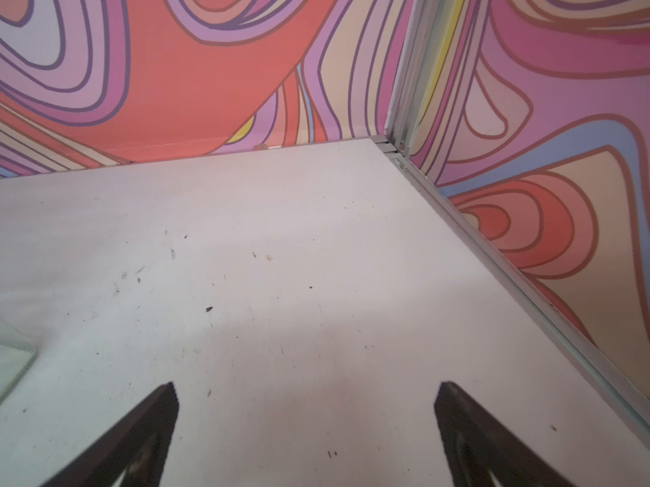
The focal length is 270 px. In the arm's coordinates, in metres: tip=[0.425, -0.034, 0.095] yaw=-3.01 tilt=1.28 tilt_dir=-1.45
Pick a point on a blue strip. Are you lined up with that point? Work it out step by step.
Blue strip: at (596, 134)
Where the gripper would land if lowered vertically: (302, 458)
Offset right in the picture ≈ 0.231 m
Offset up in the picture ≈ 0.186 m
Picture right, in the arm's axes = (cos(yaw), sin(yaw)) = (cos(-3.01), sin(-3.01)) = (-0.991, -0.131)
Picture up, in the arm's axes = (-sin(yaw), cos(yaw)) = (0.131, -0.991)
Move = offset right × picture right + offset up × picture up = 0.231 × (-0.991, -0.131) + 0.186 × (0.131, -0.991) = (-0.205, -0.215) m
New position = tip + move = (0.425, -0.034) + (-0.205, -0.215) = (0.220, -0.249) m
Length of the move = √((-0.205)² + (-0.215)²) = 0.297 m
Lined up (within 0.02 m)? 0.297 ≥ 0.02, so no
